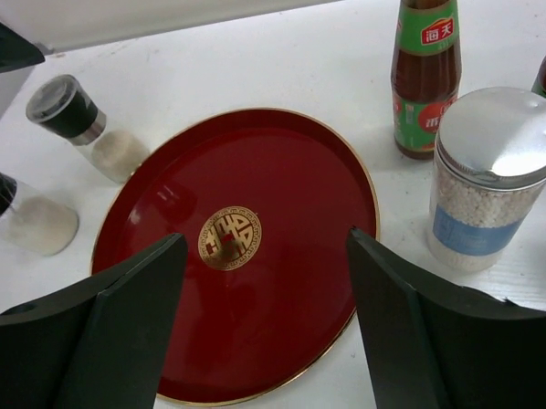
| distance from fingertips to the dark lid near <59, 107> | 0.313 m |
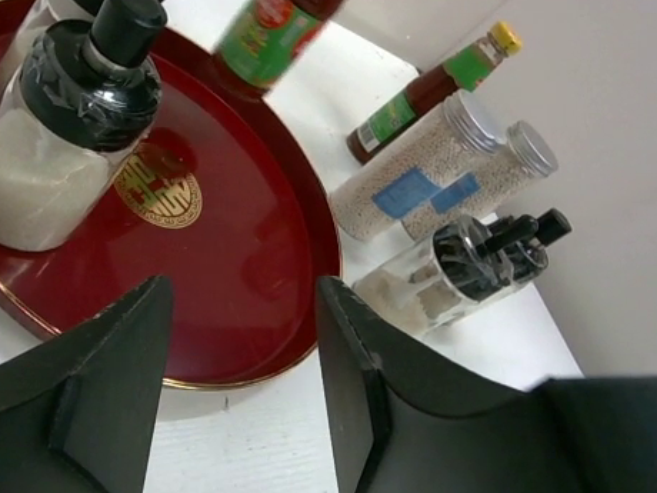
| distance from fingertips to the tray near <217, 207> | 0.261 m |
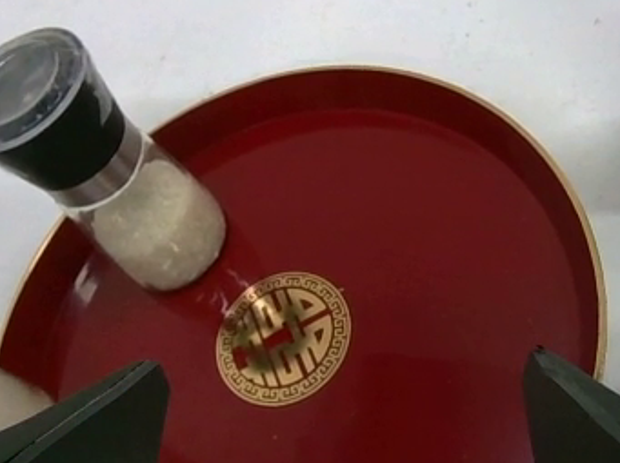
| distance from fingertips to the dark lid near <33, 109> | 0.194 m |
